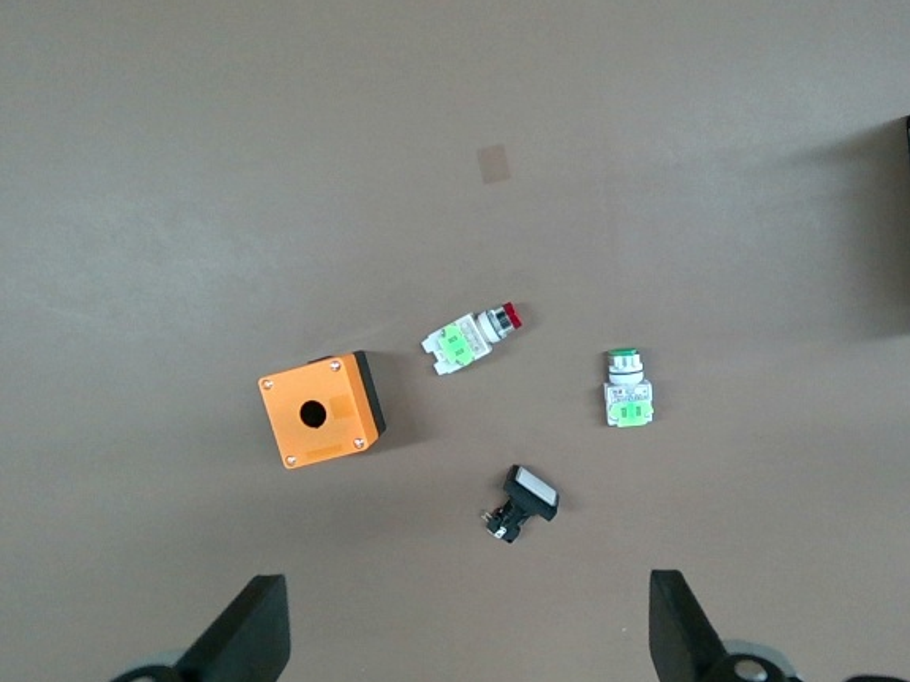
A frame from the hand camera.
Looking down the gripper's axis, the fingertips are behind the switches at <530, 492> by 35.2 cm.
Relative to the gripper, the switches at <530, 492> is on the right.
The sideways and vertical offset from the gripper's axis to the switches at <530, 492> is 2.6 cm to the right and 8.6 cm down.
